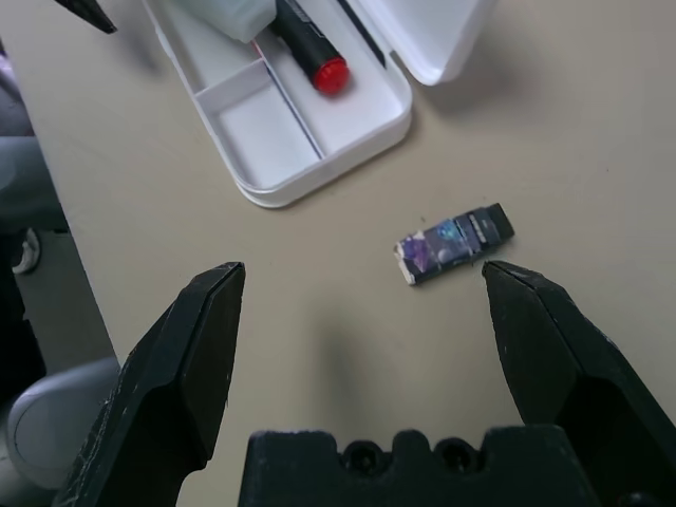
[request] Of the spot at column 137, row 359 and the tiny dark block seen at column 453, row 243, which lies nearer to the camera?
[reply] The spot at column 137, row 359, I think.
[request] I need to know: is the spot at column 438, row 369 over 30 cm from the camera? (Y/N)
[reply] N
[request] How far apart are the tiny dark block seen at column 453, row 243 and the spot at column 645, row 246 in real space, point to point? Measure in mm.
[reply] roughly 75 mm
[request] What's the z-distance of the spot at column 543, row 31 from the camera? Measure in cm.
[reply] Its depth is about 18.9 cm.
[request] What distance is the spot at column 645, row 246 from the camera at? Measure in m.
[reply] Depth: 0.159 m.
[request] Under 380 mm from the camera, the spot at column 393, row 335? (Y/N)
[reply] Y
